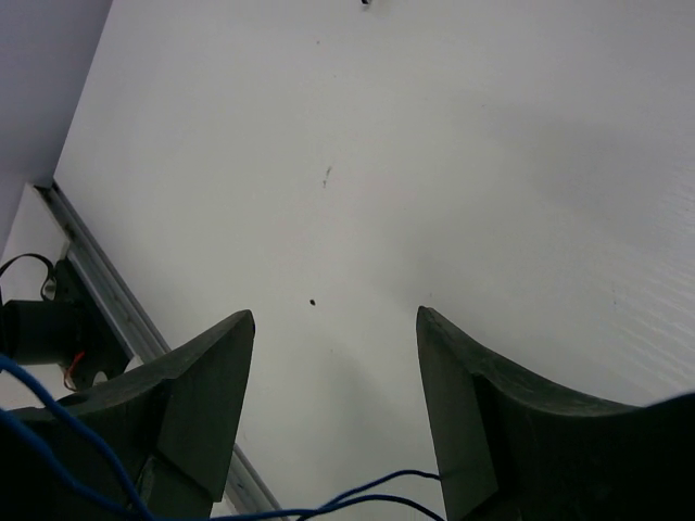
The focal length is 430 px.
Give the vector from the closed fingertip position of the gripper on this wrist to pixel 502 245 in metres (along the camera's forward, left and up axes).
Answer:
(0.048, -0.076, 0.027)

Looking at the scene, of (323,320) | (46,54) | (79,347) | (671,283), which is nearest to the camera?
(671,283)

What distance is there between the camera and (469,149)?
0.212m

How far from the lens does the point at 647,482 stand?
0.130 ft

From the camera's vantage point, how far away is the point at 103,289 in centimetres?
43.1

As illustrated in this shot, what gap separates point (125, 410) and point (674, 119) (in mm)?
202

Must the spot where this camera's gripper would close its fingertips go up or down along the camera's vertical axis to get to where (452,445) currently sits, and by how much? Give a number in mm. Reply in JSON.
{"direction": "down", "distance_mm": 24}

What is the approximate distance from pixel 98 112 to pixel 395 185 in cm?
42.5

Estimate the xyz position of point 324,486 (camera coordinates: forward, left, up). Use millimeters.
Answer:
(243, 14, -127)

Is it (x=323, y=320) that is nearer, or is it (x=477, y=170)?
(x=477, y=170)

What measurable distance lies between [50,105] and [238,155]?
422 millimetres

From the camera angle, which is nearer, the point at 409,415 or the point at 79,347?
the point at 409,415

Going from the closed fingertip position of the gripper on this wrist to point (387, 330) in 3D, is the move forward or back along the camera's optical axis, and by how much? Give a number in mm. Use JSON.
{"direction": "forward", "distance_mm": 81}

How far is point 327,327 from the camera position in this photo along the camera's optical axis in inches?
10.02

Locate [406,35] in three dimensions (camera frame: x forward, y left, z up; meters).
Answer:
(0.242, -0.032, 0.130)

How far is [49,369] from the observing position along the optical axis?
0.501 meters

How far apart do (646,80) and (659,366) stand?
11.2 cm

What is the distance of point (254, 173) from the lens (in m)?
0.310

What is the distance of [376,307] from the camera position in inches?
9.26

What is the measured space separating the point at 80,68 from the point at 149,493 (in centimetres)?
66.5

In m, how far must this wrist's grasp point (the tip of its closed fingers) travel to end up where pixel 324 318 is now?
0.109

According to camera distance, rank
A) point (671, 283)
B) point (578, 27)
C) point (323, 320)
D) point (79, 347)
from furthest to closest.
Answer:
point (79, 347) → point (323, 320) → point (578, 27) → point (671, 283)

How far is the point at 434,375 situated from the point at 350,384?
127 mm

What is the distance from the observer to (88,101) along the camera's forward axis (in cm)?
51.1

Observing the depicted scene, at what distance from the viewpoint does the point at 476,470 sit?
8.2cm

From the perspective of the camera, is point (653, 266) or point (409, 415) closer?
point (653, 266)

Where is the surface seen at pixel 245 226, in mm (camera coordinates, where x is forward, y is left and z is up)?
(310, 75, 27)
